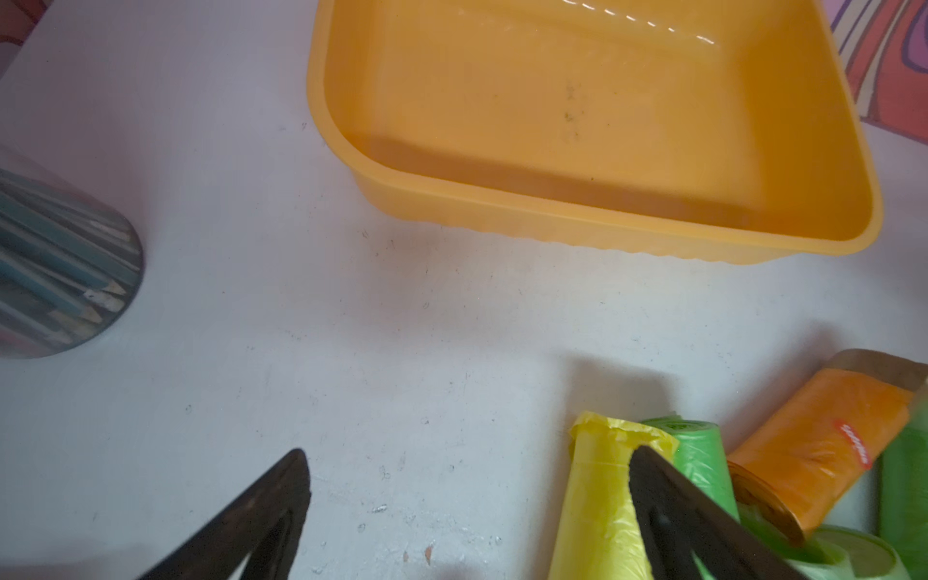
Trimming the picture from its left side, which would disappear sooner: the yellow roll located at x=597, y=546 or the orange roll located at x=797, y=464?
the yellow roll
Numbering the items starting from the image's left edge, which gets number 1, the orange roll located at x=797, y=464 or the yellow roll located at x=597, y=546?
the yellow roll
